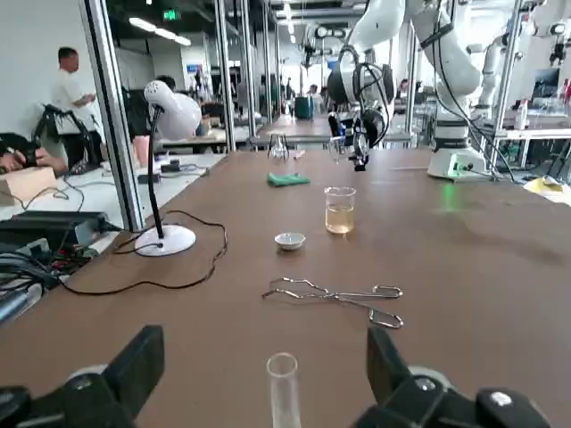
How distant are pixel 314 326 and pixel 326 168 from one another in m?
1.075

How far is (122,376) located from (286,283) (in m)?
0.529

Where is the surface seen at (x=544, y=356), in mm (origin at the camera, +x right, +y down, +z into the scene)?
(328, 175, 437)

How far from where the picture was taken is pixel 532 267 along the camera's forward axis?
0.647 metres

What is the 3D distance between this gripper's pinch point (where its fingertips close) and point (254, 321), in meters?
0.389

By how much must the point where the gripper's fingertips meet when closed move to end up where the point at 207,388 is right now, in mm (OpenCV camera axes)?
(-87, 151, 254)

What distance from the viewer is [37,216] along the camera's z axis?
887 mm

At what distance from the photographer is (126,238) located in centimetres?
84.3

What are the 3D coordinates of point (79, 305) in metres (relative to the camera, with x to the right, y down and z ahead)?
(-0.354, 0.148, 0.586)

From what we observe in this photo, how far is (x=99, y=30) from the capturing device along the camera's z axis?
2.394ft

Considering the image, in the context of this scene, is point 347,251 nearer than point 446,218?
Yes

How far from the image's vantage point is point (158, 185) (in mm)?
1385

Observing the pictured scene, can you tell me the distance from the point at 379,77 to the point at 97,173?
1.361 metres

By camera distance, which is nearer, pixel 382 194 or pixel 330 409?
pixel 330 409

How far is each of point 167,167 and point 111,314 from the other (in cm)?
117.8

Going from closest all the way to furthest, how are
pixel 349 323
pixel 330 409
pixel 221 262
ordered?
1. pixel 330 409
2. pixel 349 323
3. pixel 221 262

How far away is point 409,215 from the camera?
0.934 metres

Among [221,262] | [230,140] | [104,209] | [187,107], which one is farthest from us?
[230,140]

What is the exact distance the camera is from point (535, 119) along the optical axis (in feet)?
8.730

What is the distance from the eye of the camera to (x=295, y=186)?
1.247m

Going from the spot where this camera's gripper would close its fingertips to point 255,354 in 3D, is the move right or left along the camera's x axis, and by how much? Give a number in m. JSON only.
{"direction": "left", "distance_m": 0.034}

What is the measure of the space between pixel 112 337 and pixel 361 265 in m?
0.450

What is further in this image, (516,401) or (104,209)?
(104,209)

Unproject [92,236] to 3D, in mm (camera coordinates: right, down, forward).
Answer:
(-483, 44, 853)

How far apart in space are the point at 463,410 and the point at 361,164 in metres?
0.929

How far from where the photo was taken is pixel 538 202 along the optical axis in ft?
3.221

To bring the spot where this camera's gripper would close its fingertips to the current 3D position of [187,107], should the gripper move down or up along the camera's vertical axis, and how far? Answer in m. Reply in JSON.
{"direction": "up", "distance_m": 0.302}
